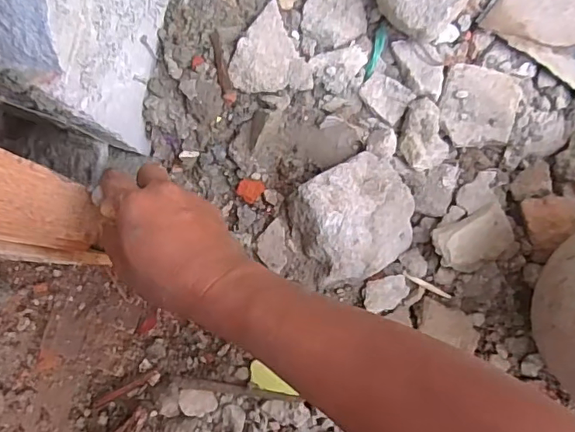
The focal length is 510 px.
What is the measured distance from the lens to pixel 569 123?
21.91 inches

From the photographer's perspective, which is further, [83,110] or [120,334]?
[120,334]

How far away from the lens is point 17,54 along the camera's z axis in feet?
1.188

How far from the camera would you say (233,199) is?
1.775 feet

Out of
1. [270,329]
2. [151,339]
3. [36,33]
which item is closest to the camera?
[270,329]

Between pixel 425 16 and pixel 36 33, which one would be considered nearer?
pixel 36 33

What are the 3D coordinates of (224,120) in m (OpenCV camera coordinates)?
(-0.066, -0.095, 0.530)

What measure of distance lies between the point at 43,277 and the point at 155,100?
0.245 m

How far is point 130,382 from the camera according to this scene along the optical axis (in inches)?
21.34

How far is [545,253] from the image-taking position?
0.519 m

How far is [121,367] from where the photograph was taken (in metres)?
0.544

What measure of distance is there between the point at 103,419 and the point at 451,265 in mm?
400

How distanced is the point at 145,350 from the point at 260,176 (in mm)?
226

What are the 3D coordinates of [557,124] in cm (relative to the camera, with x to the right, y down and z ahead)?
(26.4, -8.7, 54.6)

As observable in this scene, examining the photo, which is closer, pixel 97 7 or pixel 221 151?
pixel 97 7

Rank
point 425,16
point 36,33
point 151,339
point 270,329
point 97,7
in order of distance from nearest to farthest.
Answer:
point 270,329
point 36,33
point 97,7
point 425,16
point 151,339

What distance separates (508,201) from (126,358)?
43.1 cm

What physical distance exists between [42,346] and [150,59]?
0.340m

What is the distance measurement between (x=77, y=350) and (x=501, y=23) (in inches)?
21.94

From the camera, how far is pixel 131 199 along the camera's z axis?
33.3 centimetres

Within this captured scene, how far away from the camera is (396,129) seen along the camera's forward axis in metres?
0.535

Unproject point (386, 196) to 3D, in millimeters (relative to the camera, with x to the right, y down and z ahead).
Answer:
(91, -16, 498)

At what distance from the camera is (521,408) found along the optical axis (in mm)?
212
